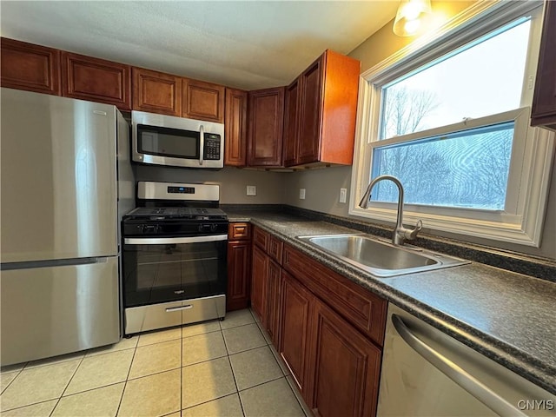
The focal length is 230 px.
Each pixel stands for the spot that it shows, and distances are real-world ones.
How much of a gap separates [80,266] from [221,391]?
119 cm

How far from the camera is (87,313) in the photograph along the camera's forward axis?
1.56m

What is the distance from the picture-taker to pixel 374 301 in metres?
0.77

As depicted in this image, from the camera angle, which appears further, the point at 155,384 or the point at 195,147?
the point at 195,147

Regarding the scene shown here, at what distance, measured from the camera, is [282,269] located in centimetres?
148

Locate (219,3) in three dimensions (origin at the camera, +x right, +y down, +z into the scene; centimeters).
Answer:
(-36, -126, 143)

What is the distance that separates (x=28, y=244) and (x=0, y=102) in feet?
2.62

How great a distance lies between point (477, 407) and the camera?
0.51 metres

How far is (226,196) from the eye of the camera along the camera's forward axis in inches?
104

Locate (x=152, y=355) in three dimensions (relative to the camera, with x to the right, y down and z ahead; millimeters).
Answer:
(-866, 1016, 1602)

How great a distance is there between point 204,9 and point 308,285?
1797 mm

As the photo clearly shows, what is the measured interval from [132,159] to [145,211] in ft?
1.47

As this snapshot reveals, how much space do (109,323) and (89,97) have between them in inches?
67.9

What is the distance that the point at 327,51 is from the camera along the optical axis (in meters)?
1.61

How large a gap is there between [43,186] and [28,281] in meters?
0.59

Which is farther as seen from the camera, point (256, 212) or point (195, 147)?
point (256, 212)

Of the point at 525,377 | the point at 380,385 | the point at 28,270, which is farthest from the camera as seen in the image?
the point at 28,270

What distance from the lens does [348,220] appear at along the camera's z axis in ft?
5.92

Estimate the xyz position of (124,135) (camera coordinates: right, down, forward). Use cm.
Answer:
(-116, -56, 176)

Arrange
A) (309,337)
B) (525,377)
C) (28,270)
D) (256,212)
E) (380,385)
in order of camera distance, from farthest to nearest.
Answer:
1. (256,212)
2. (28,270)
3. (309,337)
4. (380,385)
5. (525,377)

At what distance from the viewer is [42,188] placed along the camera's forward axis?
137cm

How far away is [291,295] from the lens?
1.36 m

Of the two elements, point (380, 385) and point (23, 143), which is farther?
point (23, 143)
